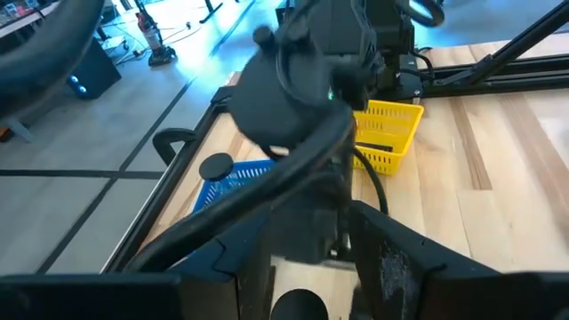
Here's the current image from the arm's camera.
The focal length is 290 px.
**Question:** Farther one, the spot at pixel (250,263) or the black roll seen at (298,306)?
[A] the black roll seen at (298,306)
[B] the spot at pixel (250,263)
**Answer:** A

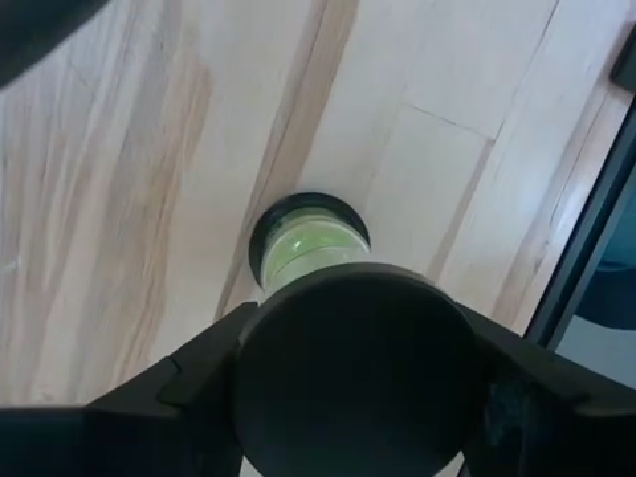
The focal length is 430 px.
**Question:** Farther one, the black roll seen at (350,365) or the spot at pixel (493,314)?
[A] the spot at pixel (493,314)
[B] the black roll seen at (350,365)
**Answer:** A

